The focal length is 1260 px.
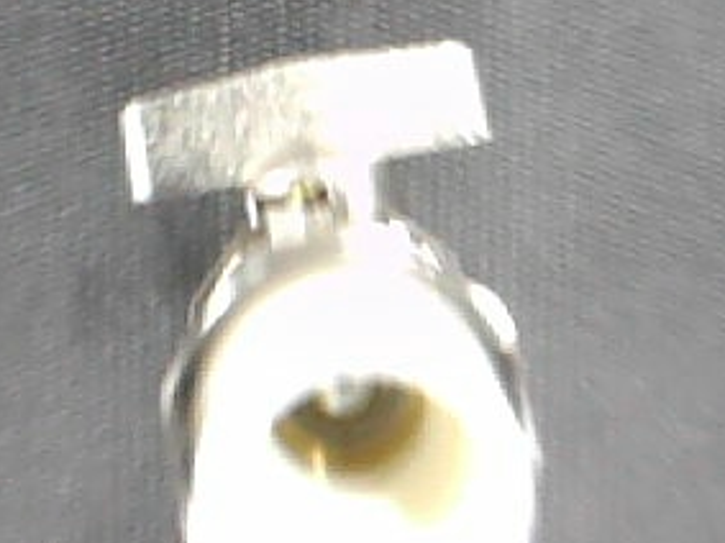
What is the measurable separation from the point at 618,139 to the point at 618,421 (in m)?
0.049

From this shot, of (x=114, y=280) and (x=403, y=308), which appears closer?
(x=403, y=308)

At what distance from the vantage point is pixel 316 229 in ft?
0.461

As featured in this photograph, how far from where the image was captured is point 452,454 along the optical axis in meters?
0.138

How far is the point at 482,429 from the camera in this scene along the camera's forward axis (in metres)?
0.132

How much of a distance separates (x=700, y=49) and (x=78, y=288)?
0.362 feet

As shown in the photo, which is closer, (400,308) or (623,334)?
(400,308)

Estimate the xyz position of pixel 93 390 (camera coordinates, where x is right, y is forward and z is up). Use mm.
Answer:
(-44, 209, -20)

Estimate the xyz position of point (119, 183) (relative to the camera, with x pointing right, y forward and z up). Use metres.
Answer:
(-0.039, 0.202, 0.014)

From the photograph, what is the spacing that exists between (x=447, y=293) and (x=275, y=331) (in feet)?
0.063

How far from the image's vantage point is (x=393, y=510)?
0.477ft

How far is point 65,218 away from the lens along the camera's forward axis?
0.203 meters

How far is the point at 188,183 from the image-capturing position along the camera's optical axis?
0.154m

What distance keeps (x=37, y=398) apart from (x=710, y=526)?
11.7 centimetres

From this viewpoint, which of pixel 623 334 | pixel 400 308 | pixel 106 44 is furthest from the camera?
pixel 623 334

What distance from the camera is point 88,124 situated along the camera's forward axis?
200mm

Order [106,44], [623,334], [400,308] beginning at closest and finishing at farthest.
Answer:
[400,308]
[106,44]
[623,334]

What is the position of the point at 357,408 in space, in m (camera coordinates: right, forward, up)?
(-0.001, 0.158, -0.017)

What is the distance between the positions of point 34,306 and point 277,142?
0.073m

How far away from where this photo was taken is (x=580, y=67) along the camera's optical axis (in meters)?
0.210

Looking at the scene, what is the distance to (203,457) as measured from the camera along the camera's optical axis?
0.130 meters

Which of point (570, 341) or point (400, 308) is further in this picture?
point (570, 341)
